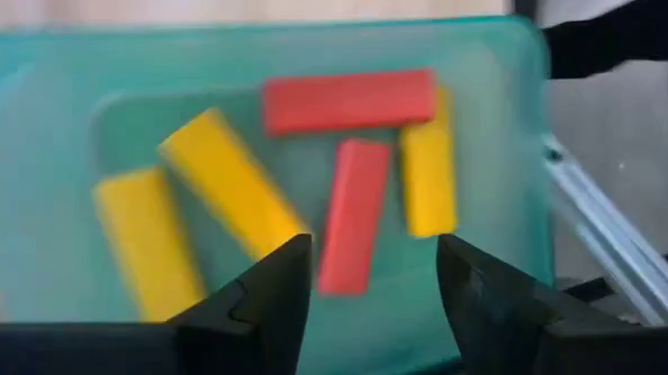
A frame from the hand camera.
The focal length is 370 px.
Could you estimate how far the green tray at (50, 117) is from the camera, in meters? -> 0.156m.
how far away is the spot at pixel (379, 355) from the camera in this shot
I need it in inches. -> 8.0in.
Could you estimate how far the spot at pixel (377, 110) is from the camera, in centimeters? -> 15.9cm.
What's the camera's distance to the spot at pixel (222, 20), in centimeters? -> 16.9cm.
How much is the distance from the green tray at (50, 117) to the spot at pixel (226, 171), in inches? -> 3.1in.
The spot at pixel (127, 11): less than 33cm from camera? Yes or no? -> Yes.
